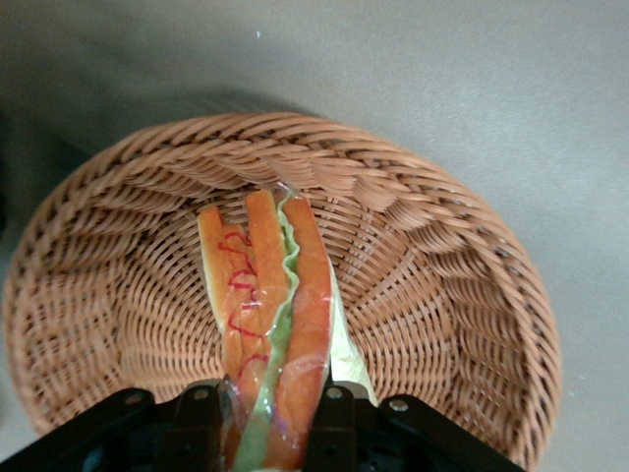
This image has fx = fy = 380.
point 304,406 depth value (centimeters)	11.2
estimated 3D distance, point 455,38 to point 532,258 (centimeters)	12.9
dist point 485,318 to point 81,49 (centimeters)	25.5
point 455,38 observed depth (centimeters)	18.6
